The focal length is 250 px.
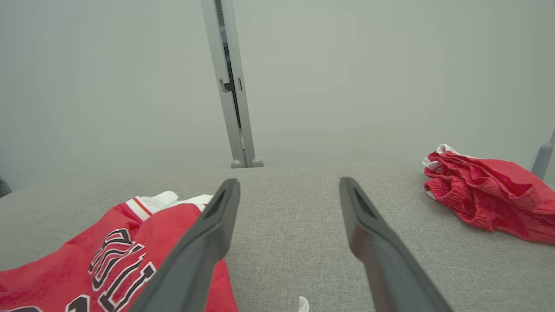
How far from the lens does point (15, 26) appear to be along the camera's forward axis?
0.721 meters

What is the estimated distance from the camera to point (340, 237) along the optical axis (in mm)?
286

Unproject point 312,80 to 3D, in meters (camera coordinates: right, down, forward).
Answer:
(0.102, -0.218, 0.731)

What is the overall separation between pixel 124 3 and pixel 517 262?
950 millimetres

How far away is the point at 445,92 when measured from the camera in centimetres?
71.8

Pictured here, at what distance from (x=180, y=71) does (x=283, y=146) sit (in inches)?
15.12

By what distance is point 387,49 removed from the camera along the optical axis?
68.6cm

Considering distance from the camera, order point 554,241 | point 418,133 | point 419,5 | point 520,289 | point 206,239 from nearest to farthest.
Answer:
point 206,239 < point 520,289 < point 554,241 < point 419,5 < point 418,133

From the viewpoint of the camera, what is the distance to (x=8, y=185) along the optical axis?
96.7 centimetres

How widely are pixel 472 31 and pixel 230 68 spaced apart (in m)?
0.663

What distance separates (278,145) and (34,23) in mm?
809

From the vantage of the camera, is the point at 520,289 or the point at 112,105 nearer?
the point at 520,289

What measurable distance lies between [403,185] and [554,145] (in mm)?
774

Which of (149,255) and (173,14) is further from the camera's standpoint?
(173,14)

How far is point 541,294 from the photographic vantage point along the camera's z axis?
0.201 m

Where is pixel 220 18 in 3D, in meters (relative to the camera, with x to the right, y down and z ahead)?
(-0.156, -0.376, 0.695)

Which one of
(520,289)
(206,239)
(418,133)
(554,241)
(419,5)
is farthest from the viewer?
(418,133)

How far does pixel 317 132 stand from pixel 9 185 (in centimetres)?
123.3

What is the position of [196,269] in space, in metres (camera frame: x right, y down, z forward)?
(-0.022, 0.031, 0.068)

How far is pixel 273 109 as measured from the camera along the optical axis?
0.776m

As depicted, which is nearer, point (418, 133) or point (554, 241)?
point (554, 241)

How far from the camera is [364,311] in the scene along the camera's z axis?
0.205m

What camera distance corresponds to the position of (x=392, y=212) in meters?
0.318
